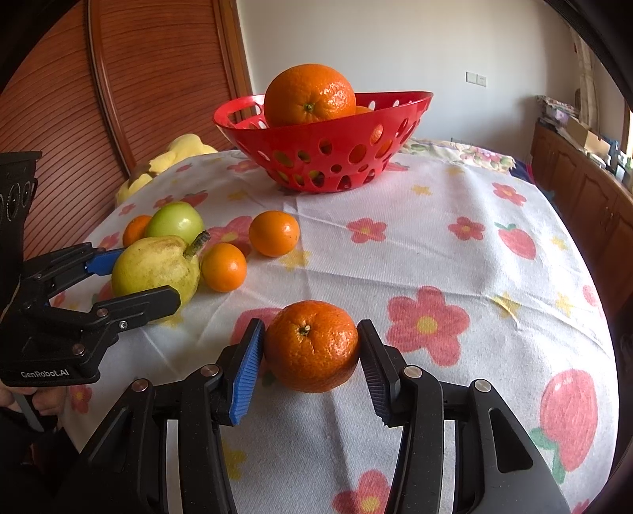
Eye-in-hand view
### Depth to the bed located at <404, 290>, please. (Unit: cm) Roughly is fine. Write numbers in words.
no bed in view

### From where this photo was taken, how far away is the surface at <346, 444> in cm? Roughly is fine. Write numbers in words.
nine centimetres

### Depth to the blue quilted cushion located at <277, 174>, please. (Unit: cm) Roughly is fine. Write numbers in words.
no blue quilted cushion in view

### How far back from the lens is the surface at <140, 338> in cm? Roughly is fine. Write numbers in words.
fourteen centimetres

